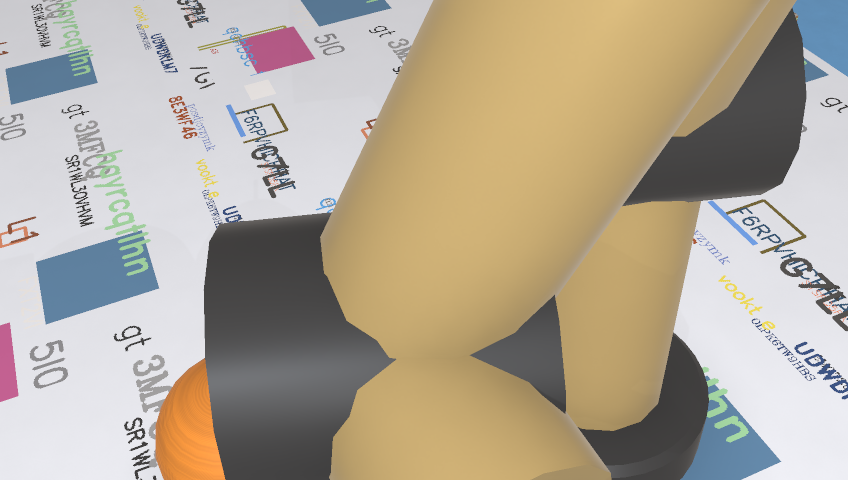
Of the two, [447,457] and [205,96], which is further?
[205,96]

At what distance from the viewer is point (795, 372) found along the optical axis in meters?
0.479

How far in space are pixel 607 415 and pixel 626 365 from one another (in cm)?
3.6

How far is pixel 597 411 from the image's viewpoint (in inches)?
16.05

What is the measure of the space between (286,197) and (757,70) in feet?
1.240

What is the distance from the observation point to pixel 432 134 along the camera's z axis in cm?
19.7

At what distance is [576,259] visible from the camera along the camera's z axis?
0.721 feet

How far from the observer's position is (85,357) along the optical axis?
0.511m

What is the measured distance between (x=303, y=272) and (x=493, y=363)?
54mm

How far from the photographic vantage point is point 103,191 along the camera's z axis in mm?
622

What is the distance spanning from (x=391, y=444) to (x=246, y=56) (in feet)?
1.917

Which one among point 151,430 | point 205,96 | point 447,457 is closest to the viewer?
point 447,457

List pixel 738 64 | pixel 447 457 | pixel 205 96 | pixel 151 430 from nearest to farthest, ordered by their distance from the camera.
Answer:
1. pixel 447 457
2. pixel 738 64
3. pixel 151 430
4. pixel 205 96

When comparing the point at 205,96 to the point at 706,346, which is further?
the point at 205,96

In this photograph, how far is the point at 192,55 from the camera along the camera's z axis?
29.53 inches

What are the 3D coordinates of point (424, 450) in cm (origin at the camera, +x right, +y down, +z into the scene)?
(0.0, 4.9, 21.0)

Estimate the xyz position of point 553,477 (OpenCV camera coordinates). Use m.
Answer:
(0.030, 0.055, 0.207)

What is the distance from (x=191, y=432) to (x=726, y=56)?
0.282m

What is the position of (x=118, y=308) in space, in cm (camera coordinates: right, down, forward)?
(-18.4, 4.1, 53.8)

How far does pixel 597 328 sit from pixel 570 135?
198 mm

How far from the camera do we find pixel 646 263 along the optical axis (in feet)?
1.127

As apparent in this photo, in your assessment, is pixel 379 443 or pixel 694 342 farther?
pixel 694 342

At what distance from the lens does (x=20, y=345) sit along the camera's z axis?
52.0 centimetres
